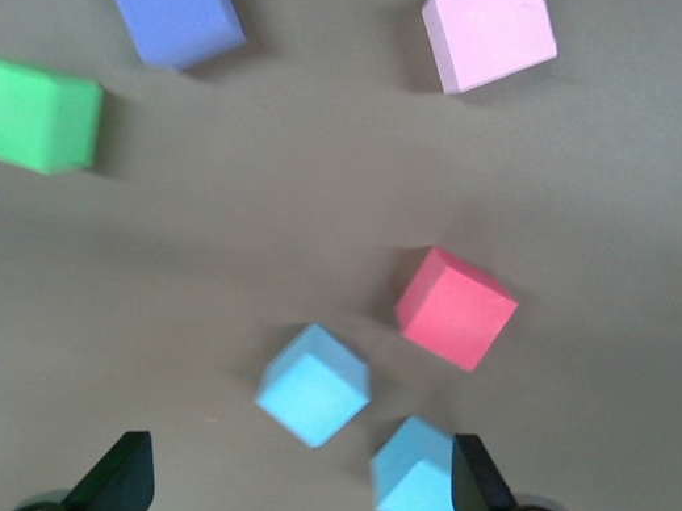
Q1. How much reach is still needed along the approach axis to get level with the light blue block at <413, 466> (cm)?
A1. Approximately 22.5cm.

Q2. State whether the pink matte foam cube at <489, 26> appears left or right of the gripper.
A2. Right.

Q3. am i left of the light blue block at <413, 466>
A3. Yep.

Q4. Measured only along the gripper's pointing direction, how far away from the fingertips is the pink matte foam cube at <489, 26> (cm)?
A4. Approximately 16.0cm.

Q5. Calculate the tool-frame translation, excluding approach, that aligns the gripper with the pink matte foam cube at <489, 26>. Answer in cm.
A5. 10.4cm to the right and 19.6cm up.

